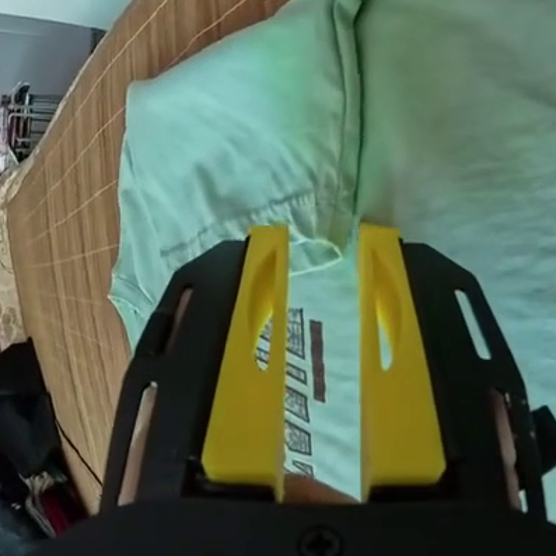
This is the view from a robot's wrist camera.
Input: Which object lies further away from the lens, the surface at (118,369) or the surface at (37,107)?
Output: surface at (37,107)
Input: Is the distance from the camera to the surface at (370,510) greater than the distance to the surface at (535,48)? (yes/no)
Output: No.
Input: I'd like to know the distance between the surface at (370,510) and the surface at (535,48). In mm, please.
Output: 168
Input: What's the camera's distance to the surface at (457,406) in mm?
Output: 71
Input: Could you figure out which of the surface at (489,51) and the surface at (301,359) is farther away?
Output: surface at (301,359)
Input: What distance separates the surface at (118,369) from the surface at (457,406) in mm?
Output: 565
